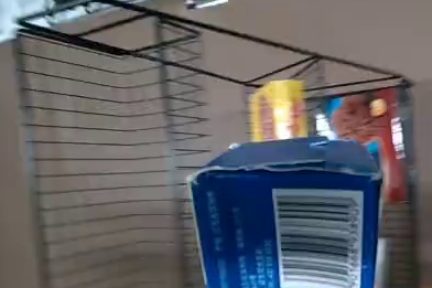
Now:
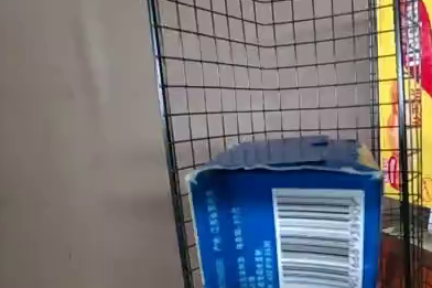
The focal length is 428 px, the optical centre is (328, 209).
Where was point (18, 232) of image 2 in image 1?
out of view
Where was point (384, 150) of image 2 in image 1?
hidden
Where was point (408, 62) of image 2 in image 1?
hidden
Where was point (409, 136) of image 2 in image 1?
hidden
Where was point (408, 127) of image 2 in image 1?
hidden
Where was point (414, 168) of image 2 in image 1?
hidden
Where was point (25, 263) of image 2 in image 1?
out of view
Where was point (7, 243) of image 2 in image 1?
out of view
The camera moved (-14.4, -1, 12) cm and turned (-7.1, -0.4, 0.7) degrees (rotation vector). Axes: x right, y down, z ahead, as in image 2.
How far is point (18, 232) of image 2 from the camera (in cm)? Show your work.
In image 1: out of view, so can't triangulate
Depth by eye ≈ 104.3 cm
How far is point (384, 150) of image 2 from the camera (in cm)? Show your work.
In image 1: hidden, so can't triangulate
Depth by eye ≈ 42.7 cm
